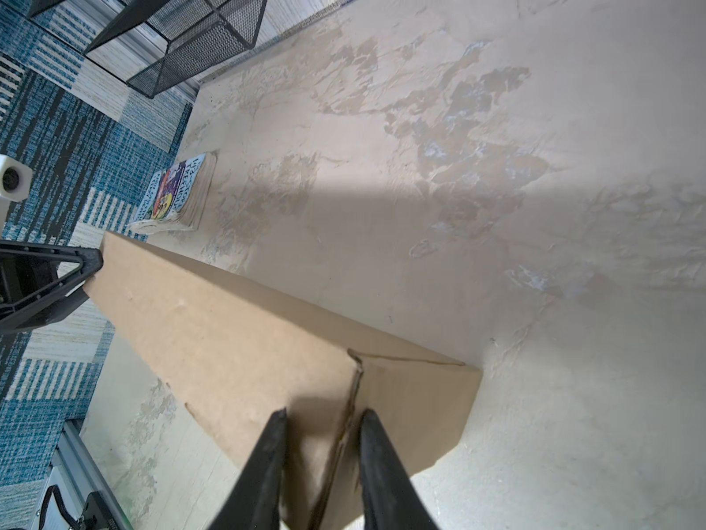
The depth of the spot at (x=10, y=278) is 20 centimeters.
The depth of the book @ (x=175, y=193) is 50 centimeters.
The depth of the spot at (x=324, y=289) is 30 centimeters.
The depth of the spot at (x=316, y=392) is 9 centimeters.
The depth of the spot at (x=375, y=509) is 7 centimeters.
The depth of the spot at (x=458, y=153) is 27 centimeters.
